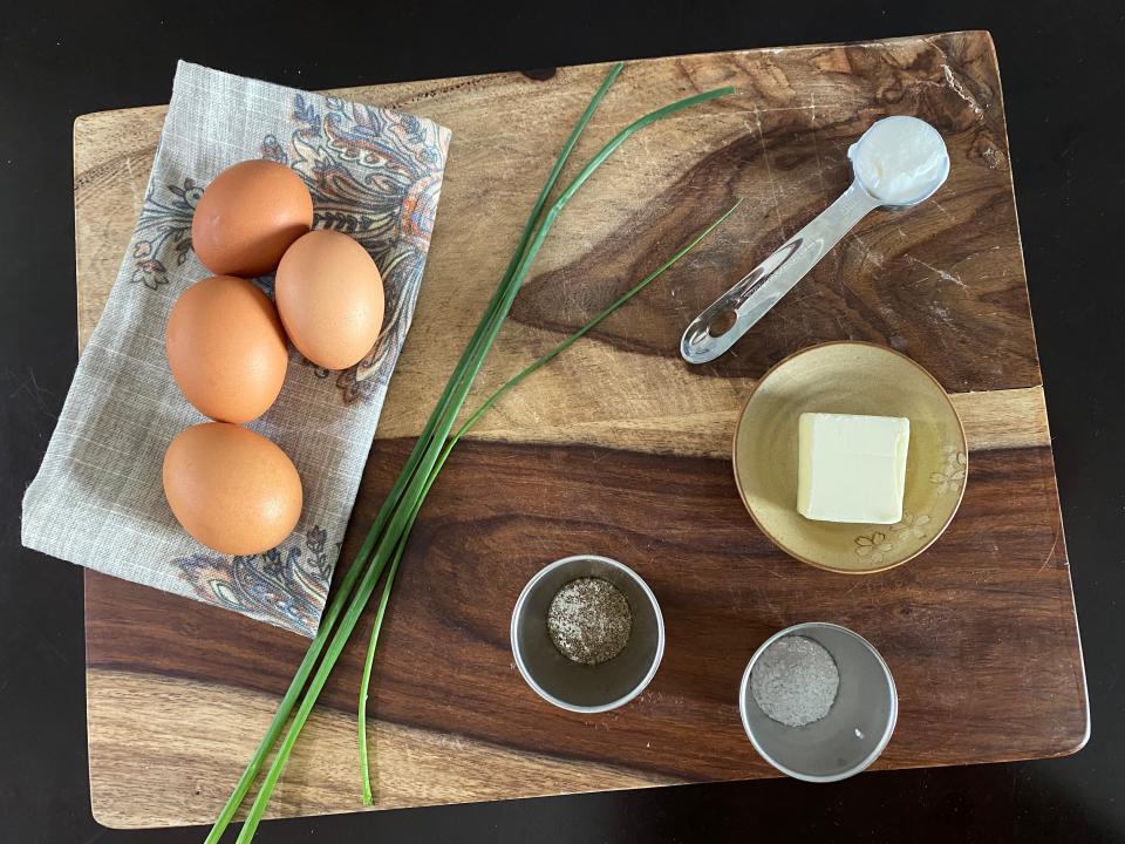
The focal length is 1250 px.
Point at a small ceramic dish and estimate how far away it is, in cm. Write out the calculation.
Location: (851, 394)
Edges: (752, 392), (952, 518)
Span in pixels = sqrt((952 - 752)**2 + (518 - 392)**2) = 236 px
Physical span ~ 9.3 cm
Distance from the camera = focal length * physical span / span in pixels = 1250 * 9.3 / 236 = 49.3 cm
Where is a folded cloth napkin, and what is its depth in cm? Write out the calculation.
Location: (313, 400)
Edges: (144, 583), (332, 100)
Span in pixels = sqrt((332 - 144)**2 + (583 - 100)**2) = 518 px
Physical span ~ 20.8 cm
Distance from the camera = focal length * physical span / span in pixels = 1250 * 20.8 / 518 = 50.2 cm
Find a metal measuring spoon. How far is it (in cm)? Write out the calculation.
Location: (811, 243)
Edges: (684, 358), (935, 130)
Span in pixels = sqrt((935 - 684)**2 + (358 - 130)**2) = 339 px
Physical span ~ 13.7 cm
Distance from the camera = focal length * physical span / span in pixels = 1250 * 13.7 / 339 = 50.5 cm
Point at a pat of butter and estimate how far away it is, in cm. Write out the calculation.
Location: (852, 468)
Edges: (797, 494), (909, 440)
Span in pixels = sqrt((909 - 797)**2 + (494 - 440)**2) = 124 px
Physical span ~ 4.8 cm
Distance from the camera = focal length * physical span / span in pixels = 1250 * 4.8 / 124 = 48.4 cm
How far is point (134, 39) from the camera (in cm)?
66.7
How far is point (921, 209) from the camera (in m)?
0.51
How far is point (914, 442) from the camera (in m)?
0.49
